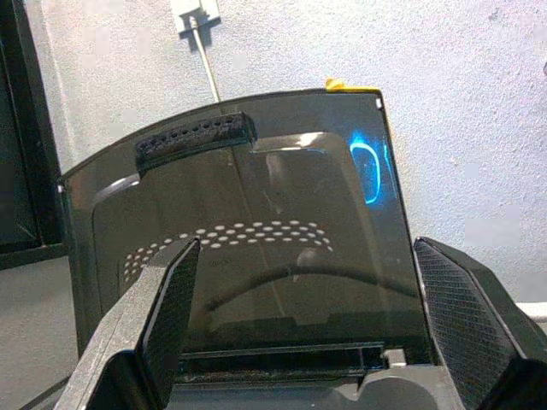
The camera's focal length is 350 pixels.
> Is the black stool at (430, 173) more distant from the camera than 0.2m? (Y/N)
I can't find the black stool in this picture.
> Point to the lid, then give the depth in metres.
(248, 248), 0.386m
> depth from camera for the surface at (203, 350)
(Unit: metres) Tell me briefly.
I'd estimate 0.400m.
